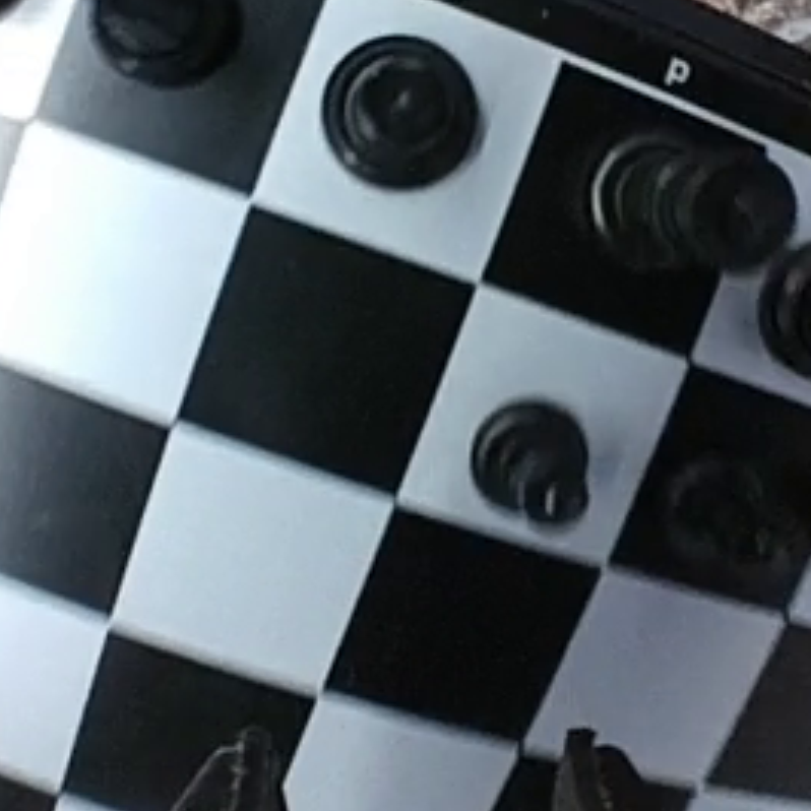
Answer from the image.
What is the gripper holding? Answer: The gripper does not appear to be holding anything.
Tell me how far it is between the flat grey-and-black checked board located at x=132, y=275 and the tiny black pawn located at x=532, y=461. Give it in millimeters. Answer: Roughly 58 millimeters in a straight line.
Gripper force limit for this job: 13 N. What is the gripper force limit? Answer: The gripper force limit is 13 N.
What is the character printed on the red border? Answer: The border is black, not red, and the white character on it looks like a "p", or a "d" turned upside down.
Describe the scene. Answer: A checkered game board with light and dark squares fills most of the view, seen at an angle from above. Several dark chess pieces stand on it, mostly toward the top and right. Two dark gripper tips show at the bottom edge.
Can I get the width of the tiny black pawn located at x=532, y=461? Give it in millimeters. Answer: Something like 16 millimeters.
